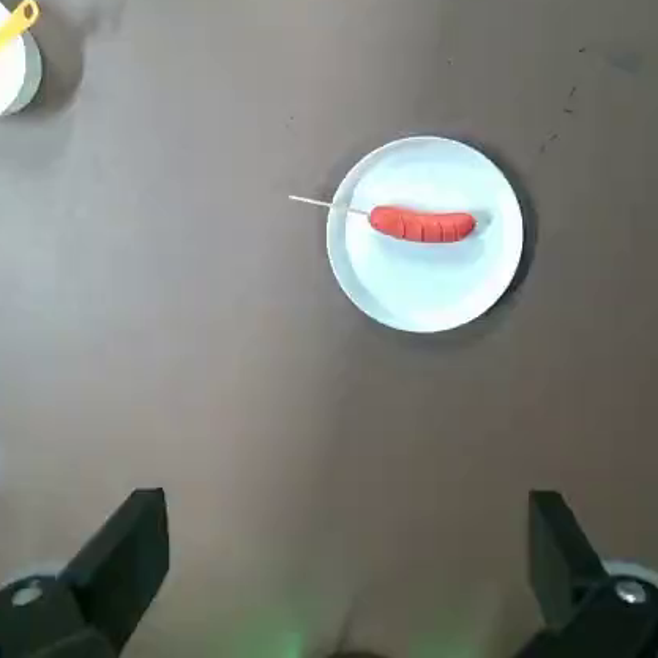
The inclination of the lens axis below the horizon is 74°.
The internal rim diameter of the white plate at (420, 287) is 6.8 in.
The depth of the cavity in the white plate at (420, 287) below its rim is 0.5 in.
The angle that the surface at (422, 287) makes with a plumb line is 89°.
